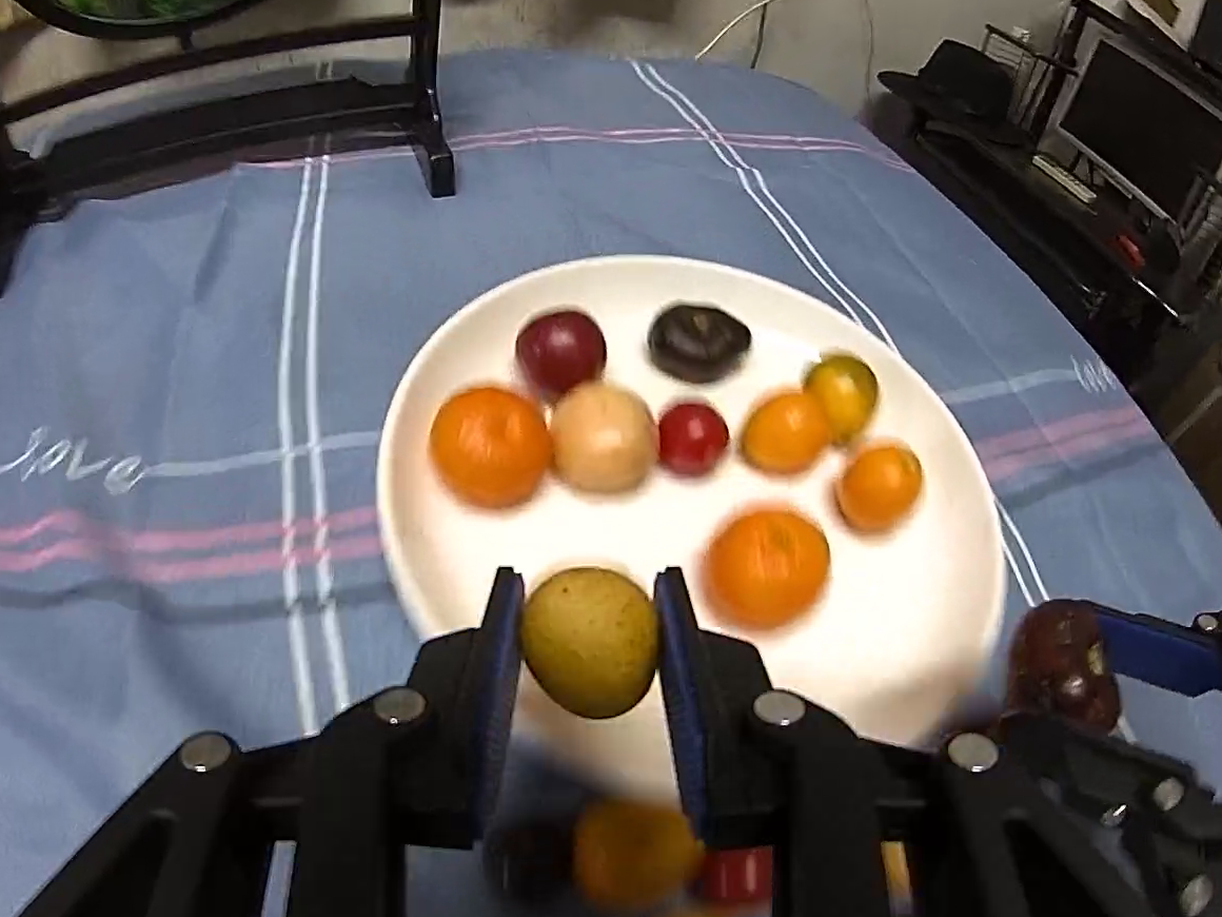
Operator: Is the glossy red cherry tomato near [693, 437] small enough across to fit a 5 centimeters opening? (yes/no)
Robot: Yes
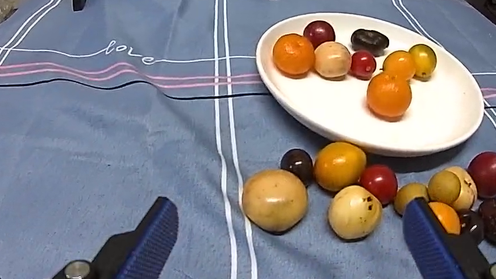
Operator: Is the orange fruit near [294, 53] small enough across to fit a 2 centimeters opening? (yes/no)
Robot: No
